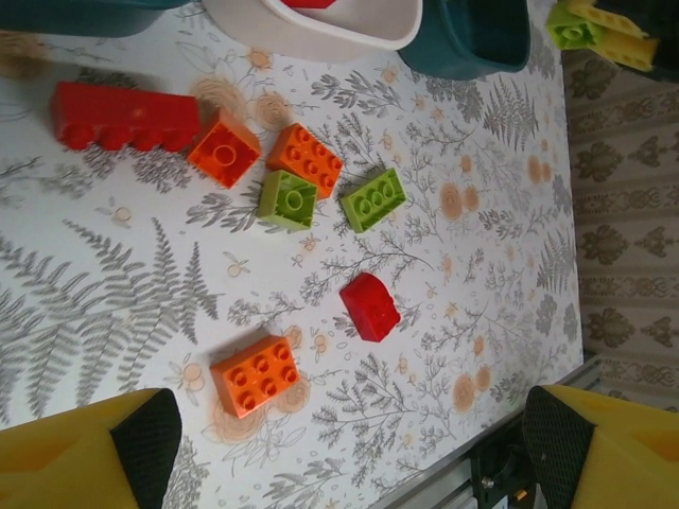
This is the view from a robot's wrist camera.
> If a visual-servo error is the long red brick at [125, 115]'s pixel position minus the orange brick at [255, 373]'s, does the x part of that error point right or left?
left
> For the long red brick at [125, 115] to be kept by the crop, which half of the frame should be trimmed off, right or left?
right
